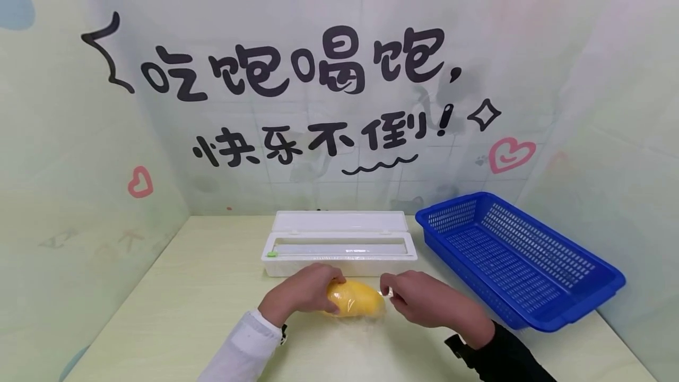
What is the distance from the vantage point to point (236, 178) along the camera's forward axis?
2.246 feet

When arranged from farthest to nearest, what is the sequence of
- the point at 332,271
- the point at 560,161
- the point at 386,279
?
1. the point at 560,161
2. the point at 332,271
3. the point at 386,279

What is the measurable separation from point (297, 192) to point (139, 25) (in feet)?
1.599

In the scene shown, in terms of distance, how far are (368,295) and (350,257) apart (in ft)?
0.337

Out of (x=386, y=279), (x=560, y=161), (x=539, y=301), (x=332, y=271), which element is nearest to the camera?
(x=386, y=279)

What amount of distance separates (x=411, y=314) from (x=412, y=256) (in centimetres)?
19.9

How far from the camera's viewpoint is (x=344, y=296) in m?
0.490

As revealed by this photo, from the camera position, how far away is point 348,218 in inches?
25.59

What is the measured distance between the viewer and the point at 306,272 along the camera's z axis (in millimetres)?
451

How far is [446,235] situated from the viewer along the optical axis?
71.1 centimetres

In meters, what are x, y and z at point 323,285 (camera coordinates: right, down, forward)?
(-0.043, 0.184, 0.440)

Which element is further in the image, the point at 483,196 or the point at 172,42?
the point at 483,196

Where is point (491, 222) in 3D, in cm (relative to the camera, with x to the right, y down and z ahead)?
(40.1, 10.5, 71.3)

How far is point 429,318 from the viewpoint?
35.6 cm

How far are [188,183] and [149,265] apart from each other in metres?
0.238

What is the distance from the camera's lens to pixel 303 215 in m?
0.656

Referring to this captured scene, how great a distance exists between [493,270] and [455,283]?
4.27 inches

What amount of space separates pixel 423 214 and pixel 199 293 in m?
0.542

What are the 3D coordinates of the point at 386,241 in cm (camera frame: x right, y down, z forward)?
(9.0, 13.8, 60.5)

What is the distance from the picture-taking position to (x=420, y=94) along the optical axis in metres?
0.557

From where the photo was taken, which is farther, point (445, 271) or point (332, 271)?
point (445, 271)

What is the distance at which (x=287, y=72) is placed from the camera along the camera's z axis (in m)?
0.520
